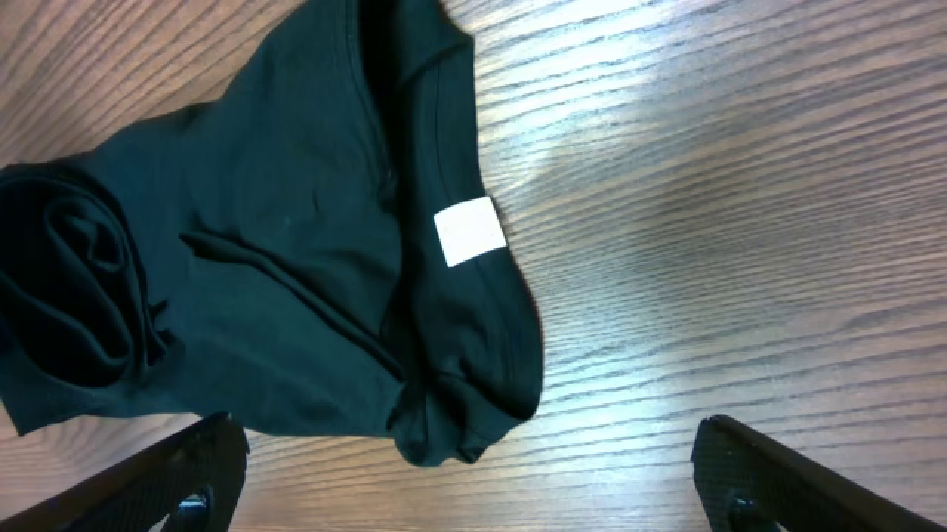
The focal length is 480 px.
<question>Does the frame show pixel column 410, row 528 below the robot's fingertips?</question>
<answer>Yes</answer>
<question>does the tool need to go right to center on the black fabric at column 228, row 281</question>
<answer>No</answer>
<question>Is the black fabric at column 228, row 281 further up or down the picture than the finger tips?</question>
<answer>Up</answer>
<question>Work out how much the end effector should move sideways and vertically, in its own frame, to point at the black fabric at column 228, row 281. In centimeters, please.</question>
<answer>left by 13.1 and down by 4.5</answer>
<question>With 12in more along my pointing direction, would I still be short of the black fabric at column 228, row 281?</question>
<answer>No</answer>
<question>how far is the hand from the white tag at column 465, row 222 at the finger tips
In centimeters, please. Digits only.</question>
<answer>14.5</answer>
